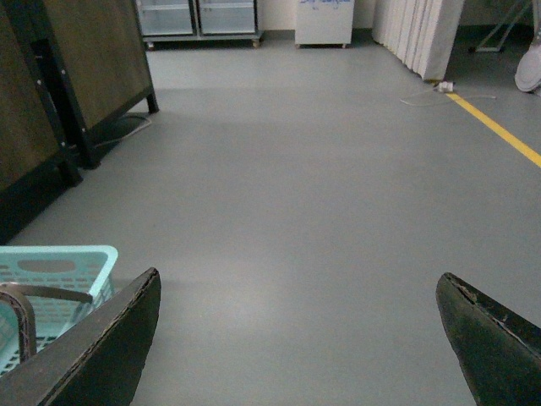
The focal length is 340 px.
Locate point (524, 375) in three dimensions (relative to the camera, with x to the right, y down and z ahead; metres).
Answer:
(0.052, 0.035, 0.069)

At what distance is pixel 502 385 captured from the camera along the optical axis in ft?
0.246

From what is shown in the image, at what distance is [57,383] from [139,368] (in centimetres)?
2.8

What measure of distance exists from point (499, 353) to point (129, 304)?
0.281ft

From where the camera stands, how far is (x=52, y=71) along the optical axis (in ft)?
3.598

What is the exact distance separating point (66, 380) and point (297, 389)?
628mm

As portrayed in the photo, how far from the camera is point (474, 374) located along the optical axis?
83 millimetres

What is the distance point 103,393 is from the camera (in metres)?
0.071

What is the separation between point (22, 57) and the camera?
38.23 inches

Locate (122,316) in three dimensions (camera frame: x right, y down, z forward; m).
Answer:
(-0.034, 0.025, 0.076)

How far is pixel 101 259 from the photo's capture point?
62.7 centimetres

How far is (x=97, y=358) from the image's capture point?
0.068 meters

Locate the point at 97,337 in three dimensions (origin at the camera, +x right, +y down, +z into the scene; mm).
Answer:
(-36, 27, 69)

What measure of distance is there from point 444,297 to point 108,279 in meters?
0.612

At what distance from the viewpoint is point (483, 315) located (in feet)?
0.261

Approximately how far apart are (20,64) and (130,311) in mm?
1206

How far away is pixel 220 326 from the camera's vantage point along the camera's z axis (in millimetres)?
717
